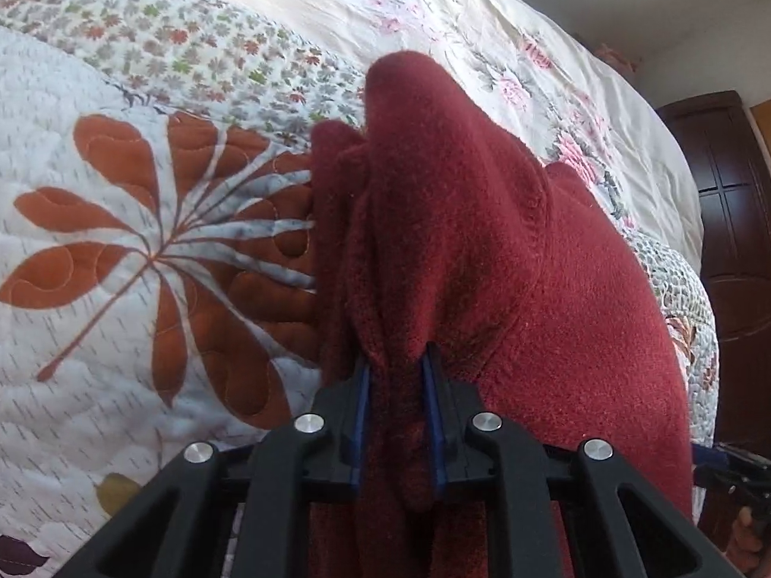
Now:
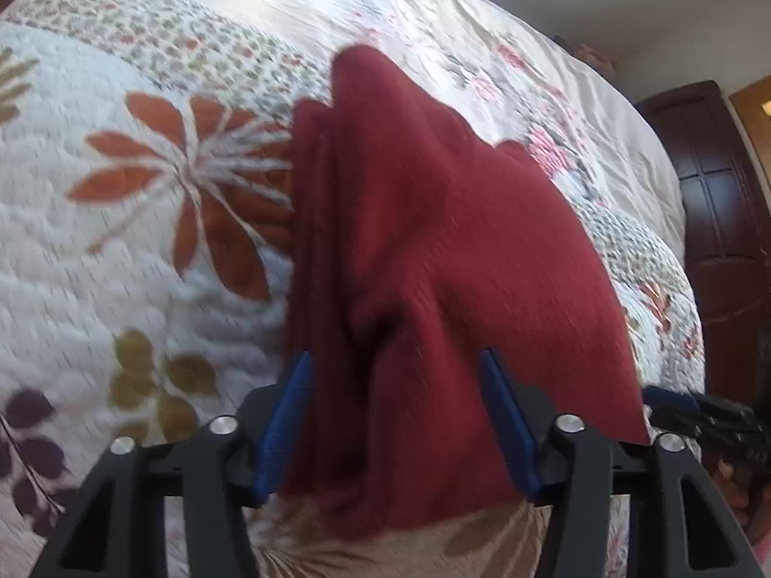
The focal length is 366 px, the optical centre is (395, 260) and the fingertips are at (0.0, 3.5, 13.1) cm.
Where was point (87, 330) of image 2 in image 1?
[58, 477]
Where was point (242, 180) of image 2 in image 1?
[243, 256]
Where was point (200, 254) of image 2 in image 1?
[192, 372]
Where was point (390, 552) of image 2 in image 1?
out of view
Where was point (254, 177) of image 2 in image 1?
[261, 251]
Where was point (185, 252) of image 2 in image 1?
[169, 371]
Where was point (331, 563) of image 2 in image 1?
out of view
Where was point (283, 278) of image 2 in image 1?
[308, 395]
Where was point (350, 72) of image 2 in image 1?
[395, 91]
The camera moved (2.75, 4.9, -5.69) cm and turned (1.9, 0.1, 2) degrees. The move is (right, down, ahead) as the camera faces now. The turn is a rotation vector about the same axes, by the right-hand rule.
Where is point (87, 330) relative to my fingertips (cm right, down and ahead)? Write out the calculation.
In image 1: (58, 477)
Lens distortion: too large to triangulate
Estimated depth ≈ 12.0 cm
Right of the camera ≈ -14.1 cm
Down from the camera ≈ 3.2 cm
Offset = (right, down, depth) - fingertips = (-14.1, 3.2, 12.0) - (0.0, 3.5, 13.1) = (-14.1, -0.3, -1.1) cm
Between the fingers? no
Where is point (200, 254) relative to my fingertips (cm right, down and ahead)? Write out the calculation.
In image 1: (192, 372)
Lens distortion: too large to triangulate
Estimated depth ≈ 16.5 cm
Right of the camera ≈ -9.8 cm
Down from the camera ≈ -0.3 cm
Offset = (right, down, depth) - fingertips = (-9.8, -0.3, 16.5) - (0.0, 3.5, 13.1) = (-9.8, -3.8, 3.4) cm
Between the fingers? no
